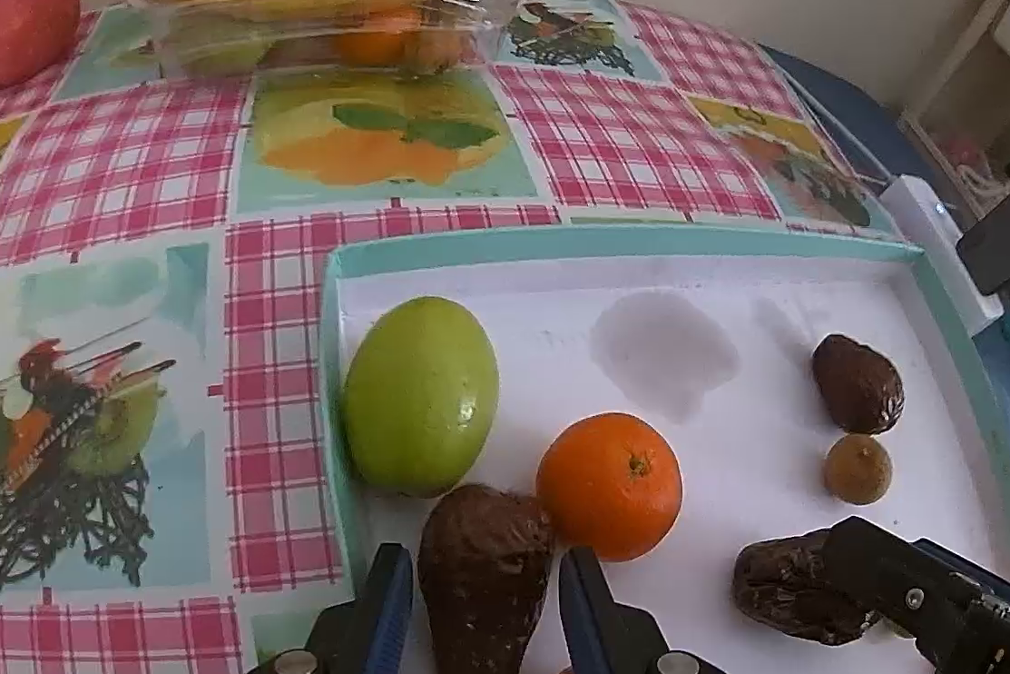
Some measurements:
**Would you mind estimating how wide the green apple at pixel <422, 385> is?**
about 3.7 cm

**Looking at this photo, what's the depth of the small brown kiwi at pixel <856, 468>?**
about 16.2 cm

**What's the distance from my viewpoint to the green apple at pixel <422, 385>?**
about 12.7 cm

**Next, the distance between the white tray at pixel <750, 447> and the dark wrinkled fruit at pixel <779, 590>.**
about 5.5 cm

